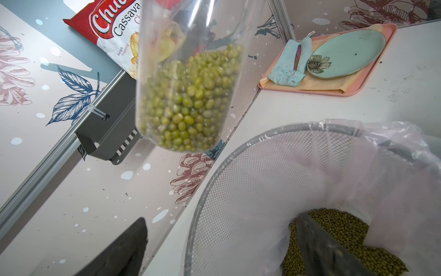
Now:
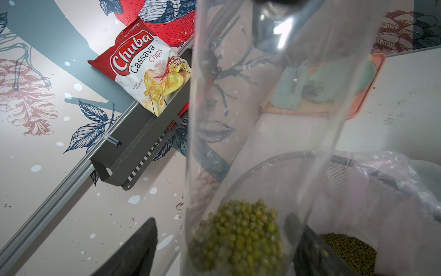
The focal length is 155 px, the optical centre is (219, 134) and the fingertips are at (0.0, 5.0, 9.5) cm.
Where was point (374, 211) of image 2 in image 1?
[375, 186]
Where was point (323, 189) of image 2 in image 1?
[321, 163]
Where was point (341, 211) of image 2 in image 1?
[338, 186]
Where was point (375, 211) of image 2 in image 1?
[377, 185]
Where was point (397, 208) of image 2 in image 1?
[405, 181]
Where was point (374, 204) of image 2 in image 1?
[378, 177]
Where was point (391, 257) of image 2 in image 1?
[385, 230]
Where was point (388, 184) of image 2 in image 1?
[400, 155]
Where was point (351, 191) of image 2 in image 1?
[354, 165]
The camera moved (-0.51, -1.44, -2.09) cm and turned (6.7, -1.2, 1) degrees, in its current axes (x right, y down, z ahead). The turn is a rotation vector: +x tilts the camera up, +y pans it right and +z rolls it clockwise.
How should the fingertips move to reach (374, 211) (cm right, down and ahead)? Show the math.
Match in image 1: (375, 186)
Lens distortion: small
With the camera's turn undone = (375, 186) rotated by (-6.7, 1.2, -1) degrees = (391, 206)
Parallax in x = 391 - 374 = 17 px
Pixels from centre = 391 - 219 = 172 px
Depth = (focal length · move right - pixels from centre · move ahead) / parallax = (155 · (-0.51) - 172 · (-2.09)) / 17 = (-79.05 - (-359.48)) / 17 = 280.43 / 17 = 16.5 cm
Right of the camera ≈ 16.5 cm
Down from the camera ≈ 7.7 cm
Offset = (right, down, depth) - fingertips = (16.5, 7.7, 16.5) - (0.0, 5.0, 9.5) = (16.5, 2.7, 7.0) cm
Between the fingers? no
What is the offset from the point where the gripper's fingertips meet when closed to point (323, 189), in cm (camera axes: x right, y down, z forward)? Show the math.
Match in image 1: (321, 163)
Lens distortion: small
With the camera's turn undone = (321, 163) rotated by (-6.7, 1.2, -1) degrees = (329, 181)
Parallax in y = 181 - 189 = -8 px, too small to triangulate
Estimated depth ≈ 22.2 cm
Right of the camera ≈ 14.9 cm
Down from the camera ≈ 7.3 cm
Offset = (right, down, depth) - fingertips = (14.9, 7.3, 22.2) - (0.0, 5.0, 9.5) = (14.9, 2.3, 12.7) cm
Between the fingers? no
